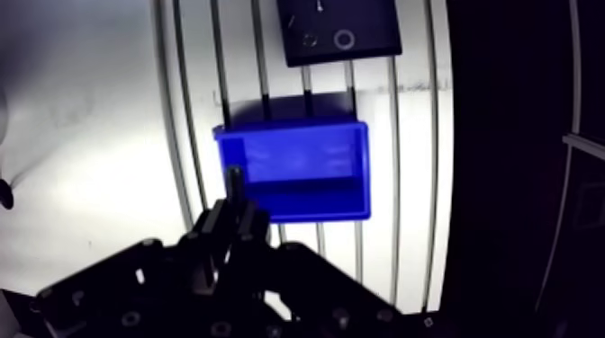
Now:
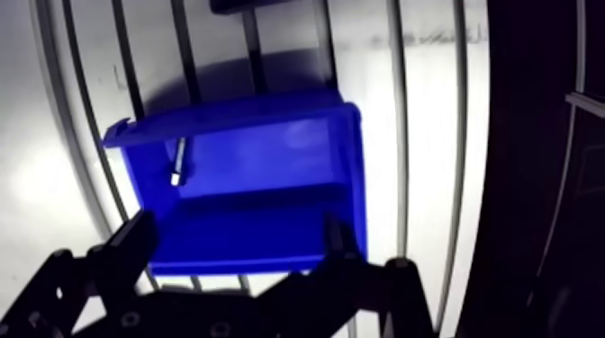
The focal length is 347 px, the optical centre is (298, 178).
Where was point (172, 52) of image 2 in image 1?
[255, 86]
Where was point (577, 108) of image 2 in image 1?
[573, 148]
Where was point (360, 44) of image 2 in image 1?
[371, 90]
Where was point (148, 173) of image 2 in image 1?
[232, 161]
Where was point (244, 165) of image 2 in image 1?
[295, 162]
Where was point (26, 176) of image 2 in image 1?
[126, 160]
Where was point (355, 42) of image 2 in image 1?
[368, 89]
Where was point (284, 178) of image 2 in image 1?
[320, 172]
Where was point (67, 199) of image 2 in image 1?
[159, 179]
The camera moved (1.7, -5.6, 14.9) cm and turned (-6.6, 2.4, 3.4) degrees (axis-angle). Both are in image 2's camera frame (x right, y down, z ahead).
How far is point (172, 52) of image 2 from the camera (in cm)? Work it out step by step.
In image 1: (255, 86)
Lens distortion: too large to triangulate
Depth: about 22.9 cm
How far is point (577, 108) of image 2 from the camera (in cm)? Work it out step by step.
In image 1: (573, 148)
Lens distortion: too large to triangulate
Depth: about 112.0 cm
